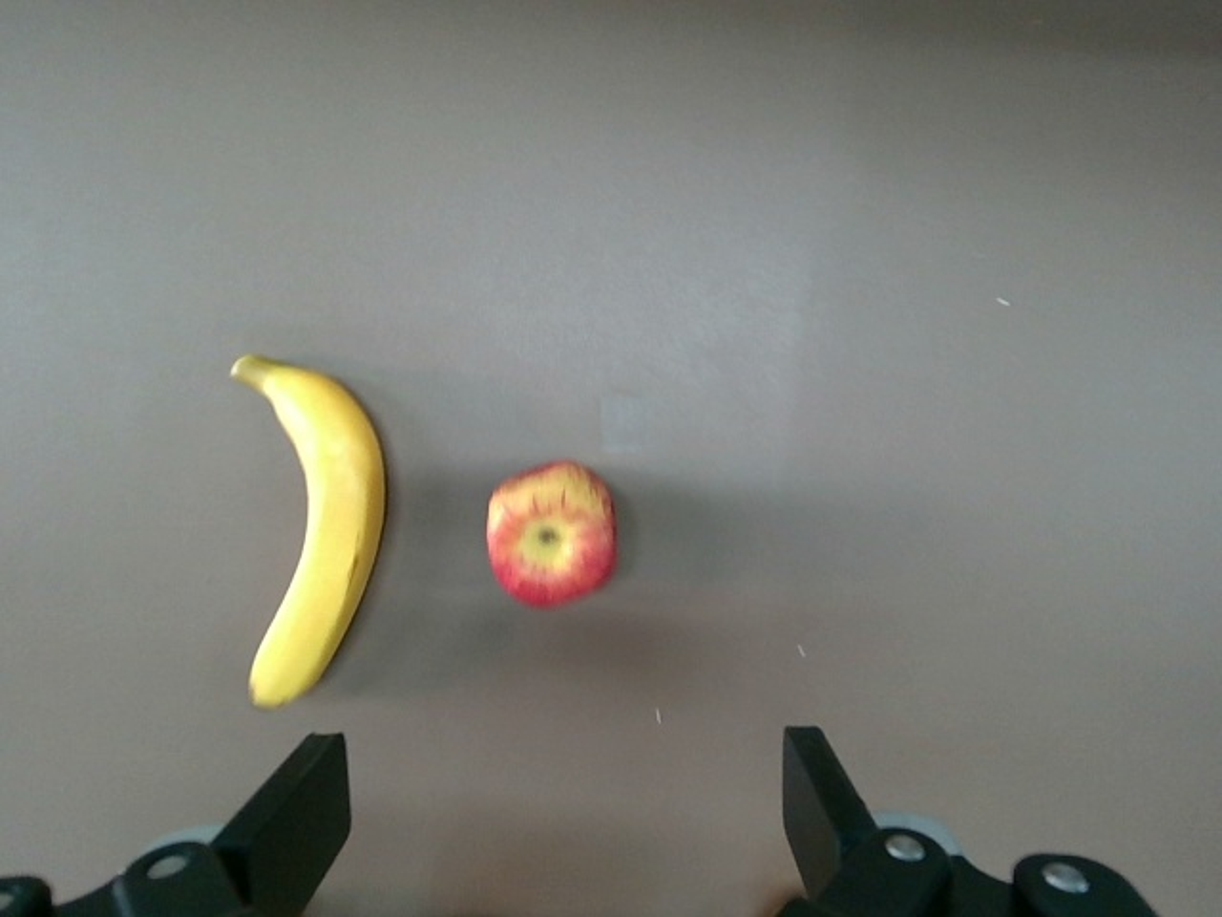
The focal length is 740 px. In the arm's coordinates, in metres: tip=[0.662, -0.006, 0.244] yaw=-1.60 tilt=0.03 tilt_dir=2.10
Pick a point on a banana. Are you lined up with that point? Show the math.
Banana: at (327, 526)
Going straight down, the gripper lands at: (605, 554)
Offset right in the picture: about -0.144 m
Offset up in the picture: about 0.012 m
Picture right, in the arm's axes = (cos(yaw), sin(yaw)) = (cos(-1.60), sin(-1.60)) = (-0.029, -1.000)
Picture up, in the arm's axes = (-sin(yaw), cos(yaw)) = (1.000, -0.029)
Move = offset right * picture right + offset up * picture up = -0.144 * (-0.029, -1.000) + 0.012 * (1.000, -0.029) = (0.016, 0.144) m
Target = tip + move = (0.662, -0.006) + (0.016, 0.144) = (0.678, 0.138) m
Distance to move = sqrt(0.016^2 + 0.144^2) = 0.145 m
Lined up (within 0.02 m)? 0.145 >= 0.02, so no
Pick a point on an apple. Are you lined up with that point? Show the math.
Apple: at (550, 537)
Going straight down, the gripper lands at: (605, 554)
Offset right in the picture: about -0.026 m
Offset up in the picture: about 0.009 m
Picture right, in the arm's axes = (cos(yaw), sin(yaw)) = (cos(-1.60), sin(-1.60)) = (-0.029, -1.000)
Picture up, in the arm's axes = (-sin(yaw), cos(yaw)) = (1.000, -0.029)
Move = offset right * picture right + offset up * picture up = -0.026 * (-0.029, -1.000) + 0.009 * (1.000, -0.029) = (0.010, 0.026) m
Target = tip + move = (0.662, -0.006) + (0.010, 0.026) = (0.672, 0.020) m
Distance to move = sqrt(0.010^2 + 0.026^2) = 0.028 m
Lined up (within 0.02 m)? 0.028 >= 0.02, so no
